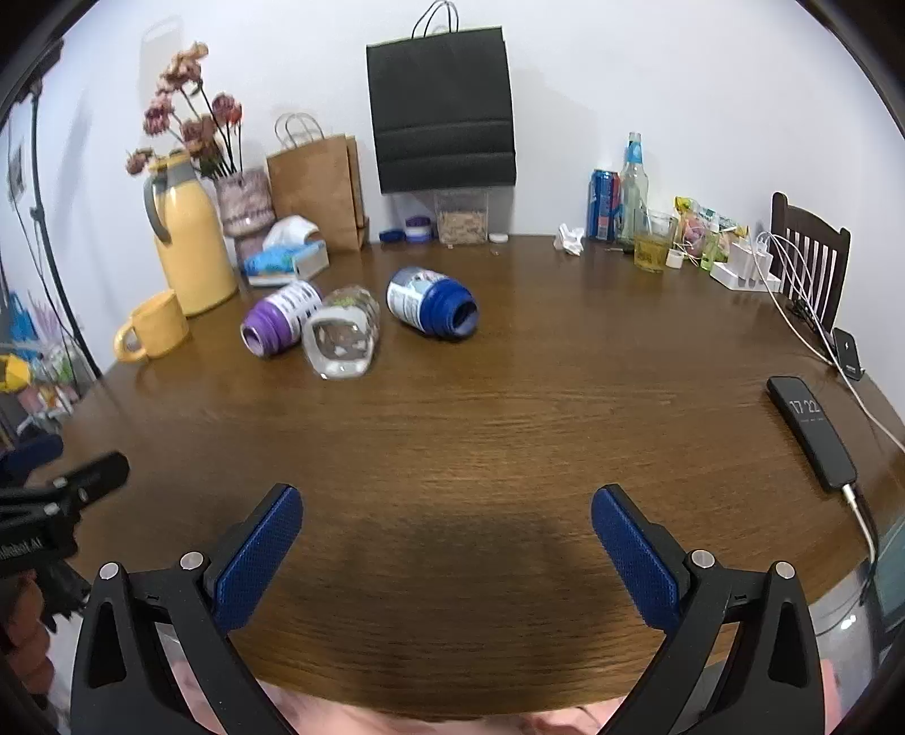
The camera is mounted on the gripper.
To bring the cup into the middle of the view after focusing on the blue bottle at <431, 302>, should I tell the operator to pan left or right?
Answer: Right
If the image were rotated 180 degrees, which side of the yellow mug would the cup be on, right or left?
Answer: Left
If every pixel's x is replaced by image width minus x, does the yellow jug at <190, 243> then sit to the left or right of the blue bottle at <431, 302>?
Answer: Right
Suppose the yellow mug moved straight down the image without any sideways drift. Would it end up in the right half of the frame?
Answer: No
